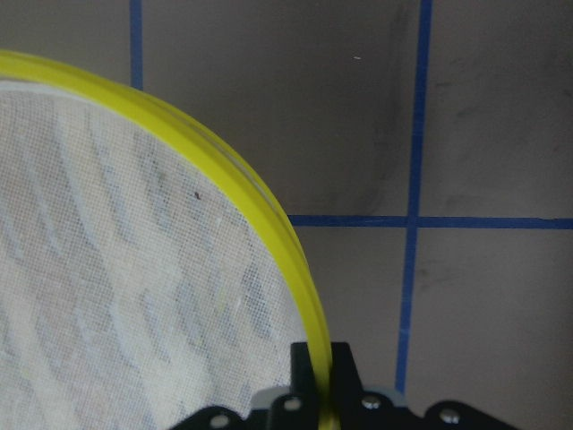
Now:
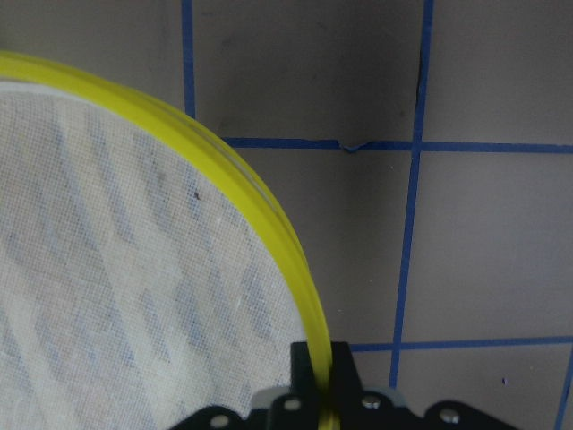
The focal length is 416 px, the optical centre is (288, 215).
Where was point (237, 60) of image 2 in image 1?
[470, 132]
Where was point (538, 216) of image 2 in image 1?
out of view
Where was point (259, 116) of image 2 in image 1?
[490, 193]
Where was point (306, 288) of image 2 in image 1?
moved
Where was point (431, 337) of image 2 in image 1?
out of view
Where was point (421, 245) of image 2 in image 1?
out of view
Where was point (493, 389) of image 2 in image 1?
out of view
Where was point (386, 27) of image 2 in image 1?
out of view
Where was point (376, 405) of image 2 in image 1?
on the gripper
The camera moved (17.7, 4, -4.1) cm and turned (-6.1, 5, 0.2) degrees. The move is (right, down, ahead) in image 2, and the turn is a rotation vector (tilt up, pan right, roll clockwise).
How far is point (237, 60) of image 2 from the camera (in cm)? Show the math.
In image 1: (470, 132)
Lens distortion: small
With the camera's turn undone = (470, 132) rotated by (6.1, -5, -0.2) degrees = (432, 88)
Shift in x = 432 - 237 = 195 px
Pixels from centre = 432 - 288 = 144 px
Depth = (focal length × move right - pixels from centre × move ahead) / shift = (416 × 17.7 - 144 × (-4.1)) / 195 = (7363.2 - (-590.4)) / 195 = 7953.6 / 195 = 40.8 cm
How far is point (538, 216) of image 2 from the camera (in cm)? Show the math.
In image 1: out of view, so can't triangulate
Depth by eye ≈ 48.4 cm
